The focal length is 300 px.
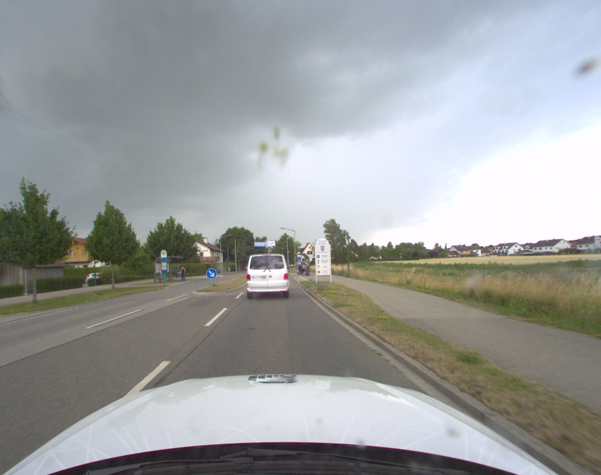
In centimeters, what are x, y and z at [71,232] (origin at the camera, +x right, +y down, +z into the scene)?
(-1313, -31, 1565)

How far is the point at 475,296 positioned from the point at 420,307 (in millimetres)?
2719

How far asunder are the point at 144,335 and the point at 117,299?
10.5 metres

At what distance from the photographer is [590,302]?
7261mm

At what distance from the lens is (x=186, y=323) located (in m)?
7.31

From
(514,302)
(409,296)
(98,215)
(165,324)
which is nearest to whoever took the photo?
(165,324)

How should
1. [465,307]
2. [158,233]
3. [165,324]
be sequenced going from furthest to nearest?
[158,233]
[465,307]
[165,324]

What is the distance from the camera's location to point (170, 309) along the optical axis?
31.9 feet

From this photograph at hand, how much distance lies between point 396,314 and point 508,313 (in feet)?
9.48

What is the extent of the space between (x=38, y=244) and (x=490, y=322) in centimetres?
1872

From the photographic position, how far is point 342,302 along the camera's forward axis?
9.84m

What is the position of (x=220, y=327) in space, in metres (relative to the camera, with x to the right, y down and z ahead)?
(-1.97, 2.17, 6.89)

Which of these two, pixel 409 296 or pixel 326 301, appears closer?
pixel 326 301

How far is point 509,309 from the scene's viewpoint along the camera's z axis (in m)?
8.68

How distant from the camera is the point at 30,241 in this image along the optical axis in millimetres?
13109

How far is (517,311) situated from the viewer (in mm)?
8307

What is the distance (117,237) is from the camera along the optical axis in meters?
20.8

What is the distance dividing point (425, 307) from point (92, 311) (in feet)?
38.3

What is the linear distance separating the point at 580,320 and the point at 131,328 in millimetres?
10023

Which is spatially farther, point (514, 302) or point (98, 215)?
point (98, 215)

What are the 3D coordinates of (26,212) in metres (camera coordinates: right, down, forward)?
(-14.26, -1.34, 14.03)

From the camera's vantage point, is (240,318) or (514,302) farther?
(514,302)

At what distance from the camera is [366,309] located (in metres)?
8.58
